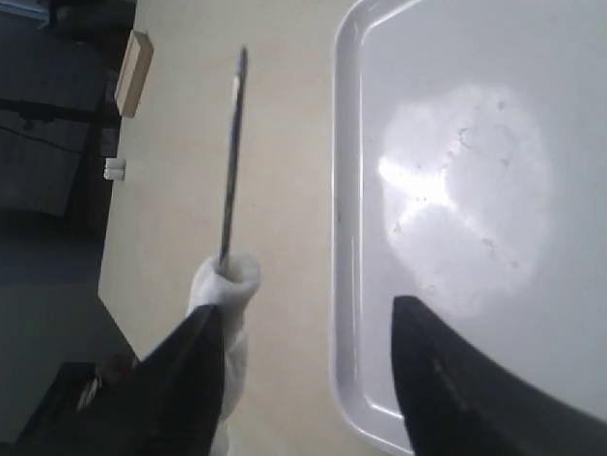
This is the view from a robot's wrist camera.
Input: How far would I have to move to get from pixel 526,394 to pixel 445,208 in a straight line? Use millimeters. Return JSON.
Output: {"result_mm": 169}
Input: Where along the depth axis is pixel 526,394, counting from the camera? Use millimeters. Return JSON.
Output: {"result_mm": 76}
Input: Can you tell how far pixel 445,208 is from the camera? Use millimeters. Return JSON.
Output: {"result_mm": 237}
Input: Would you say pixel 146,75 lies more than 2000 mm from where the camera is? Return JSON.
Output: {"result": false}
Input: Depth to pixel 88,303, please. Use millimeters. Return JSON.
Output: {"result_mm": 1372}
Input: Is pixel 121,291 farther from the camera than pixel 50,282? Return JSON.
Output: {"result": false}
